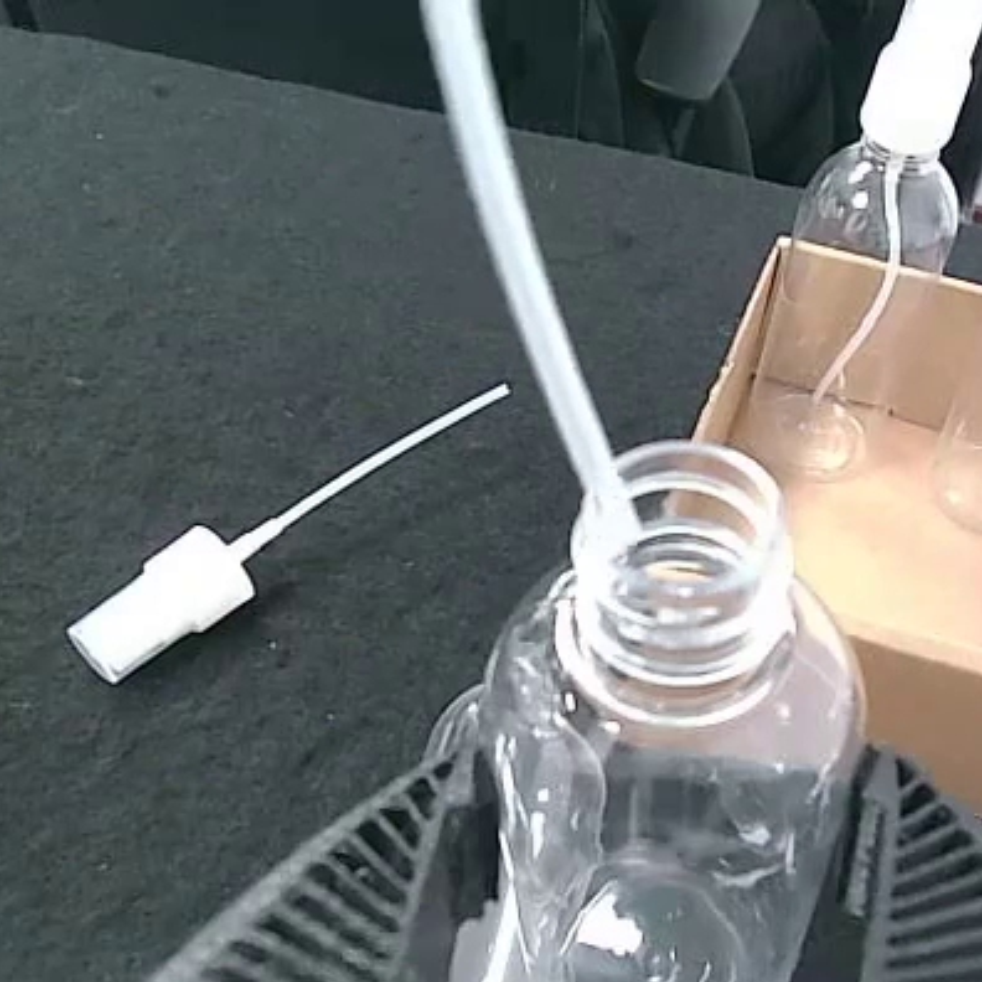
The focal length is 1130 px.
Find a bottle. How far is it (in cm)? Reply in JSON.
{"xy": [675, 705], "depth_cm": 11.0}
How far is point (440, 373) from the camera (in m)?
0.343
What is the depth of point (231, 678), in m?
0.269
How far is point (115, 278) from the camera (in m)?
0.360
